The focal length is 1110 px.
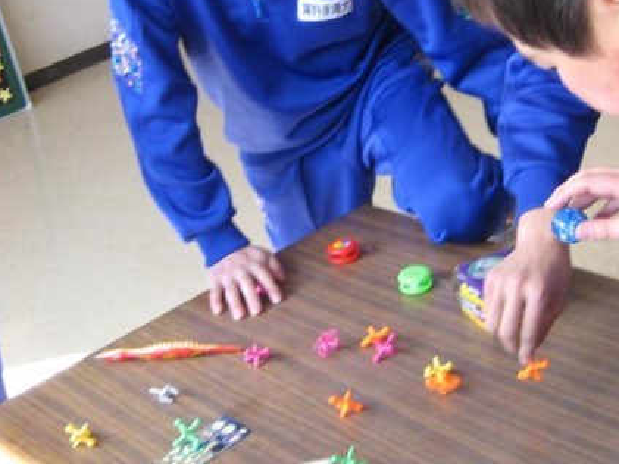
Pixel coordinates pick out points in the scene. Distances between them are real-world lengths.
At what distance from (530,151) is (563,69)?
607 mm

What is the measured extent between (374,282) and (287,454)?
321 millimetres

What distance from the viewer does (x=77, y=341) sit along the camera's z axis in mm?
2794

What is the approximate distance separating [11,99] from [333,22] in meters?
2.72

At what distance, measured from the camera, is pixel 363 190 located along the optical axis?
6.42 ft

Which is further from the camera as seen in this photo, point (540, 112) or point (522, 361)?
point (540, 112)

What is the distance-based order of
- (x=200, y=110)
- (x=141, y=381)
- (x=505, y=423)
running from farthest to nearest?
1. (x=200, y=110)
2. (x=141, y=381)
3. (x=505, y=423)

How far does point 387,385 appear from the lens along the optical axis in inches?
45.6

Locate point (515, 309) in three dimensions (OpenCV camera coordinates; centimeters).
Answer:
(21, 8, 114)

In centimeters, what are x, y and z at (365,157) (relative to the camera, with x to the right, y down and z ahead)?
(9, -13, 187)

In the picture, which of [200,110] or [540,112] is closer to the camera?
[540,112]

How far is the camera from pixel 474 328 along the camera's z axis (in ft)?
4.02

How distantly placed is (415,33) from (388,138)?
174 mm

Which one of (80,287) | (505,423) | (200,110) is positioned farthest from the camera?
(200,110)

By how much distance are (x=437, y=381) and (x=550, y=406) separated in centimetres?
12

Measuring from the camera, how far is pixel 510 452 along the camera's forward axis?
103 centimetres

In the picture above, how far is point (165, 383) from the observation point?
1.25m

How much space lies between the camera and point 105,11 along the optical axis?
14.9ft

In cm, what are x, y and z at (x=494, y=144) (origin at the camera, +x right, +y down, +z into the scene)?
(57, -27, 338)

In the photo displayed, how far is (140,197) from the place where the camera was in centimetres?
345

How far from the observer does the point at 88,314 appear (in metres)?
2.90

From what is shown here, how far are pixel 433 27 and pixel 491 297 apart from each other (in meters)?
0.65
